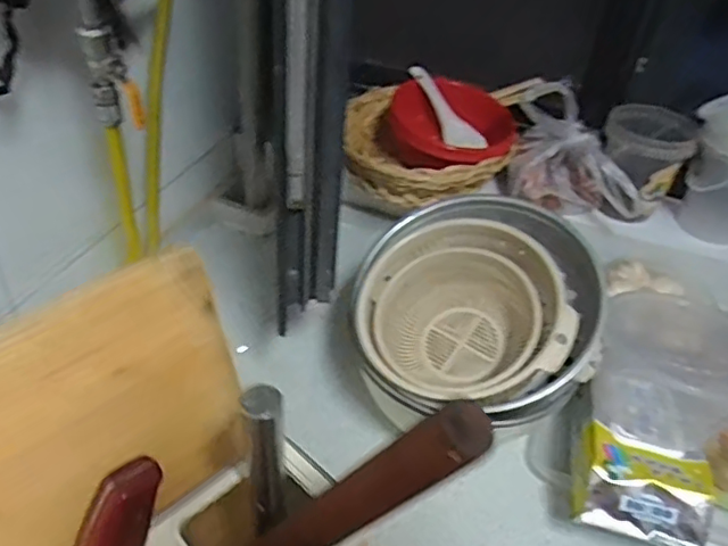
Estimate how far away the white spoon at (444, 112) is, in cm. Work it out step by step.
Edge pixels: (409, 68), (480, 149)
Physical size across the view ≈ 16.0 cm
Size in pixels = sqrt((480 - 409)^2 + (149 - 68)^2) = 108 px
Focal length ≈ 650 px
Depth = focal length * physical size / size in pixels = 650 * 16.0 / 108 = 96.3 cm
